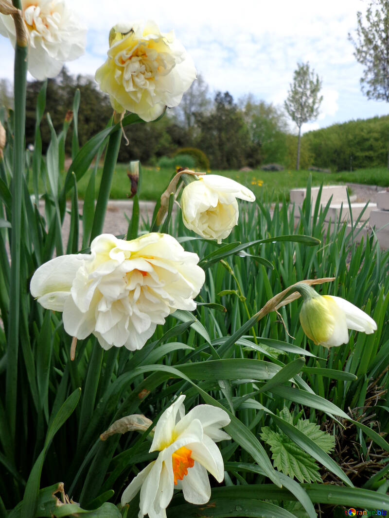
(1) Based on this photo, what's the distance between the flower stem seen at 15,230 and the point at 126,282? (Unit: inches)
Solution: distance from the flower stem seen at 15,230 to the point at 126,282 is roughly 4.6 in
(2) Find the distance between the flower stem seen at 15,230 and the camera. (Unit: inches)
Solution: The range from the camera to the flower stem seen at 15,230 is 13.7 in.
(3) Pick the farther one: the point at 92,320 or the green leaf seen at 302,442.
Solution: Of the point at 92,320 and the green leaf seen at 302,442, the one farther from the camera is the green leaf seen at 302,442.
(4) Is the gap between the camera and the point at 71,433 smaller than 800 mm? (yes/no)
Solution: Yes
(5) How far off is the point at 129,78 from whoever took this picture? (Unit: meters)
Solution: The range from the camera to the point at 129,78 is 0.313 m.
